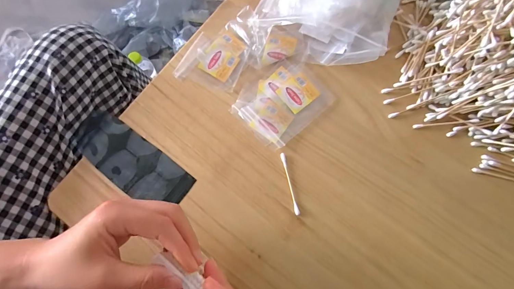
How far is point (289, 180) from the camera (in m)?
0.312
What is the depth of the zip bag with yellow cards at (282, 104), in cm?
34.2
